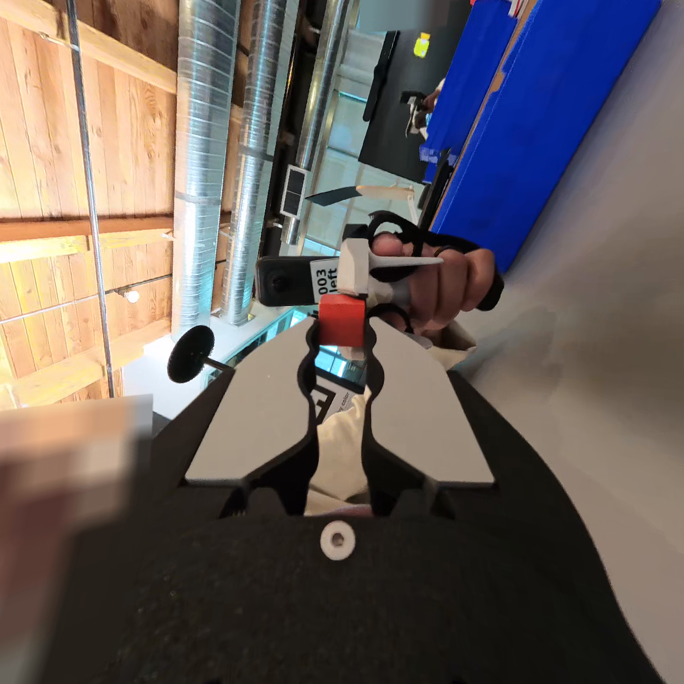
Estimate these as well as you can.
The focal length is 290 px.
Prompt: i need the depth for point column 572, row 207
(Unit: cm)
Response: 27.5 cm.

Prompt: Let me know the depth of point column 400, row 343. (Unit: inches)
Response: 4.2 in.

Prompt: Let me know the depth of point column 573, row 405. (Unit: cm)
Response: 17.5 cm.

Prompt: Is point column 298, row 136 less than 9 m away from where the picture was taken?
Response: Yes.

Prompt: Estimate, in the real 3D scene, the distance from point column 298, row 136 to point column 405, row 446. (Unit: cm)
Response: 531.7 cm.

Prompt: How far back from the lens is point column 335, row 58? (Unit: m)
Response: 3.710 m.

